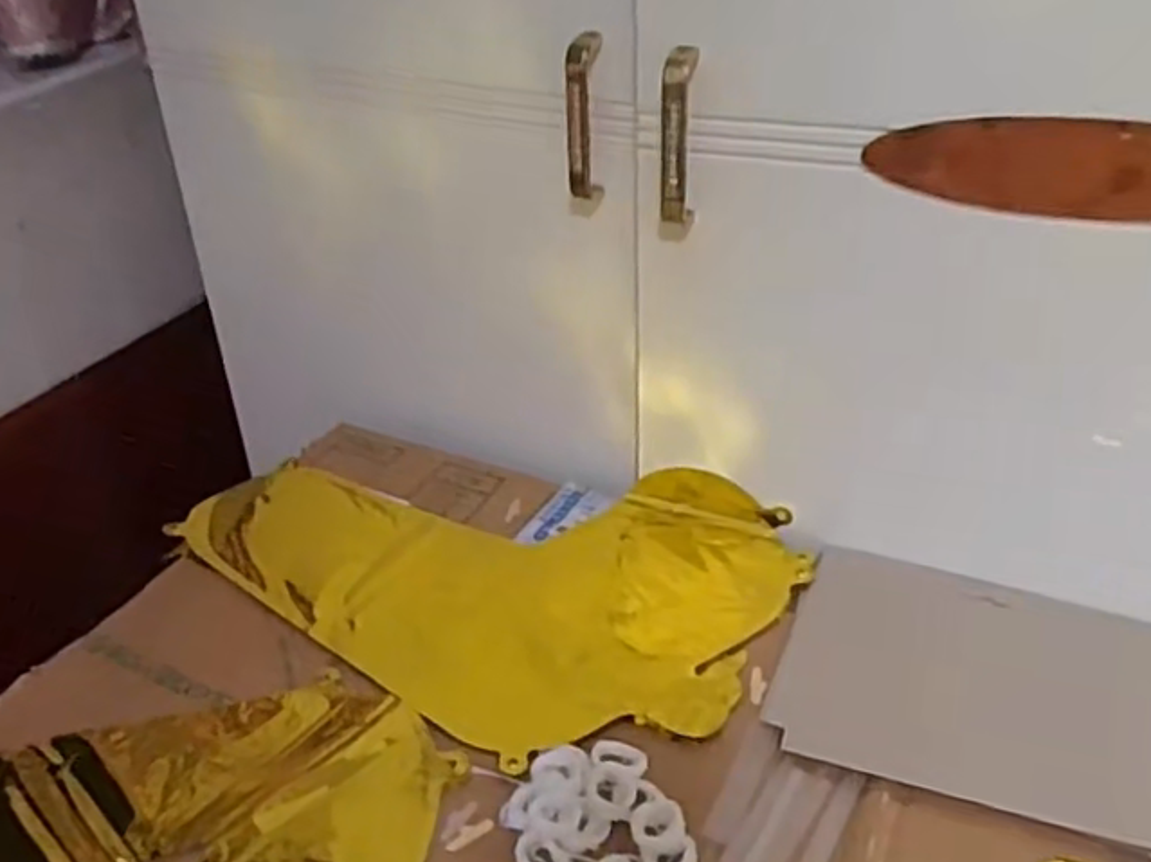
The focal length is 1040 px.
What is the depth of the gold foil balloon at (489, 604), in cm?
71.7
